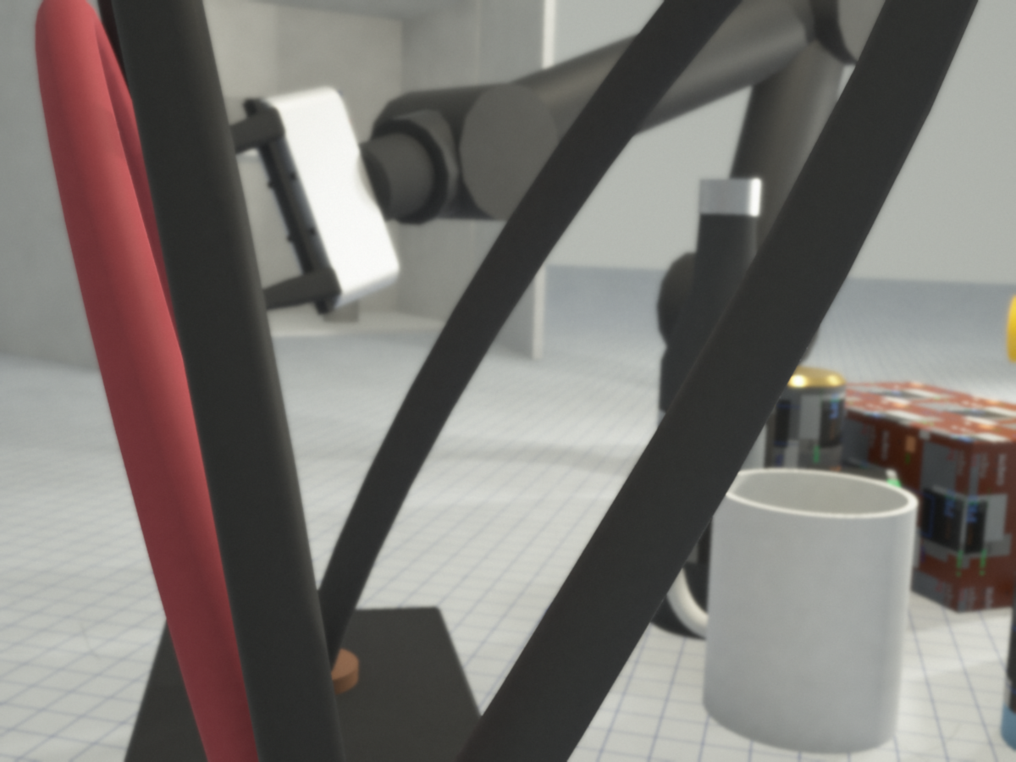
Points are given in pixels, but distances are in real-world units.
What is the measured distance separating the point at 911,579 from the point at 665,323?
363mm

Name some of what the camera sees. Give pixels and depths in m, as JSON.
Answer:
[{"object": "mug", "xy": [806, 610], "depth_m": 0.443}]

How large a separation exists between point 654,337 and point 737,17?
3.908 feet

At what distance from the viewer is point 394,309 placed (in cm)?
233.3

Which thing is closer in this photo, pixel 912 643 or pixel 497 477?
pixel 912 643

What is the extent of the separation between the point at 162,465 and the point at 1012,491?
580 mm

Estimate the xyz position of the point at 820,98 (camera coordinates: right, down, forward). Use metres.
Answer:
(0.262, -0.237, 0.942)

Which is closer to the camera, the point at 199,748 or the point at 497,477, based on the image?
the point at 199,748

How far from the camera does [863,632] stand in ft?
1.46

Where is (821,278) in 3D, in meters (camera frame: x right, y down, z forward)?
(0.041, -0.013, 0.146)

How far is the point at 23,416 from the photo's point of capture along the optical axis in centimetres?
111.0

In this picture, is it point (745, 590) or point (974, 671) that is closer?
point (745, 590)

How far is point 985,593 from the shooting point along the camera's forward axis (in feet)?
2.05

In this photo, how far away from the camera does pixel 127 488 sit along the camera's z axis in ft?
2.75

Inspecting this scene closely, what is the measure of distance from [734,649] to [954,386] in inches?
47.17

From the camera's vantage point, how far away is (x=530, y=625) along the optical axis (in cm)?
58.3

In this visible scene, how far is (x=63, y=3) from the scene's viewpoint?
21.1 cm

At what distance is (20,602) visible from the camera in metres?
0.59
